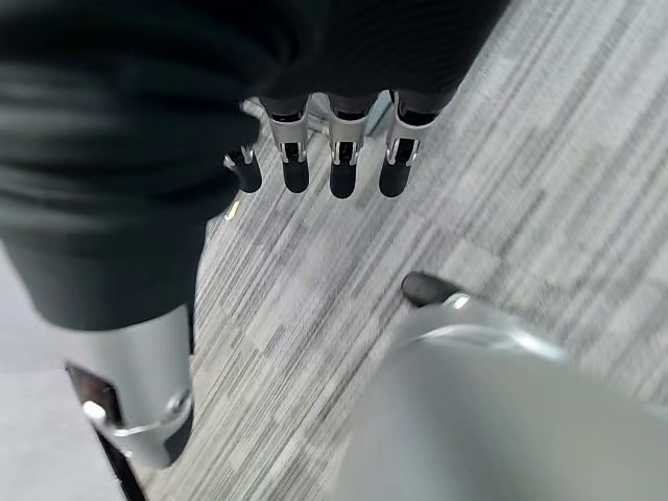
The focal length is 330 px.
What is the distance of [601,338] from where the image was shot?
0.486 meters

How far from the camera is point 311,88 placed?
84 mm

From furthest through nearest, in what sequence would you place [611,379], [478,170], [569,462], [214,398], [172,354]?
[214,398] > [478,170] > [611,379] > [569,462] > [172,354]

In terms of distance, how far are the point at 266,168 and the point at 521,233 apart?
590 mm

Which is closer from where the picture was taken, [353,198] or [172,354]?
[172,354]

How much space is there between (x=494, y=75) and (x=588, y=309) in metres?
0.439

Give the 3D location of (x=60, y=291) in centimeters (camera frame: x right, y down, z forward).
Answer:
(-4.9, 0.4, 6.3)

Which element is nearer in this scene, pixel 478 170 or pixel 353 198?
pixel 478 170

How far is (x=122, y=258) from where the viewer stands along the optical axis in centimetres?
6.3

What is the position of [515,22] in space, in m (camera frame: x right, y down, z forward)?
(0.365, -0.454, 0.604)

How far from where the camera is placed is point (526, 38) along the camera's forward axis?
0.590 m

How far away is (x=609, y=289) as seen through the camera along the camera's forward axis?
490 mm

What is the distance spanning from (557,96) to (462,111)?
0.487ft

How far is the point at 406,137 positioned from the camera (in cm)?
14.2

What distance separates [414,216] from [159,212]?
627 millimetres

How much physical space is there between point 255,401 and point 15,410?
2.239 ft

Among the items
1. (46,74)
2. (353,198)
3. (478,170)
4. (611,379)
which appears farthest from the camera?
(353,198)

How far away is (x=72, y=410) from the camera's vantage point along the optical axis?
3.220 ft

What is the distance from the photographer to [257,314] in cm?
79.3

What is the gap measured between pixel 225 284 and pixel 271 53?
2.733 ft

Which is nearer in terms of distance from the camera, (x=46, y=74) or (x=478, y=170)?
(x=46, y=74)

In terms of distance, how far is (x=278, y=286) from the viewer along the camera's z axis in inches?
30.53

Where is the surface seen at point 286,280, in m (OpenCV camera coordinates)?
(-0.072, 0.029, 0.766)
